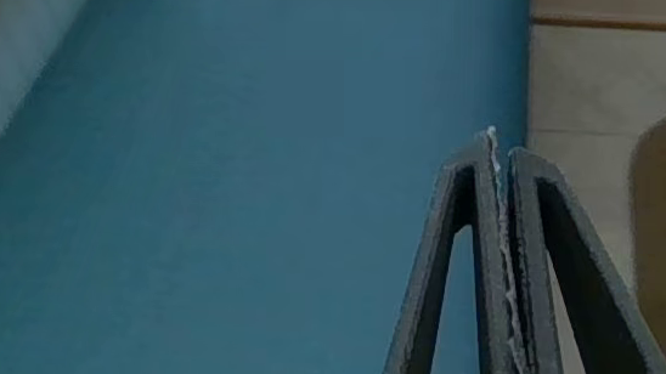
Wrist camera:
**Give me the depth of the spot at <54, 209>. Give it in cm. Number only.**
78.7

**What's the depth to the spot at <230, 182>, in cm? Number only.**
78.0

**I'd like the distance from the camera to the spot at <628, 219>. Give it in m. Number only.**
1.332

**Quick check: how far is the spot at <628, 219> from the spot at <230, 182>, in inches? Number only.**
32.5

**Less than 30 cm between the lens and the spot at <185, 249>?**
No.

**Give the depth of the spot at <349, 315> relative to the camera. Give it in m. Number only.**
0.662

